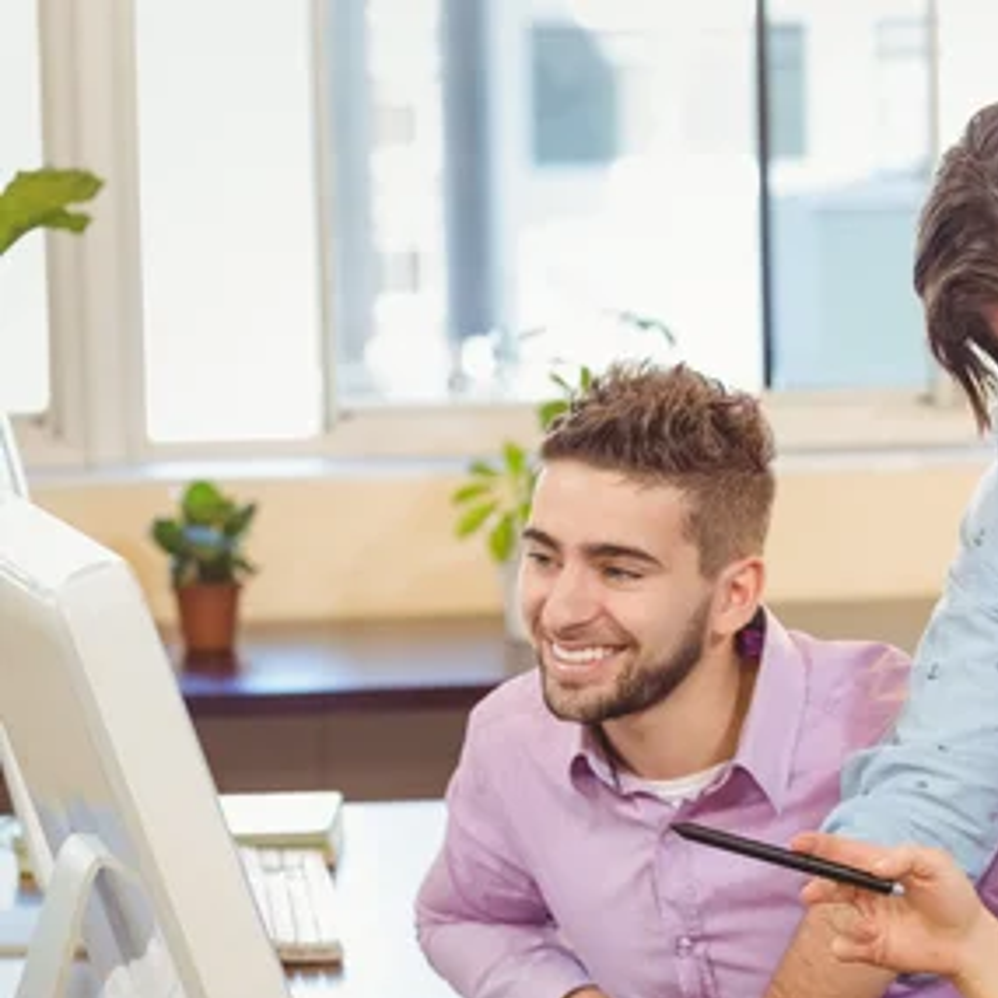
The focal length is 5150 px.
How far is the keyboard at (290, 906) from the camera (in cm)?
473.4
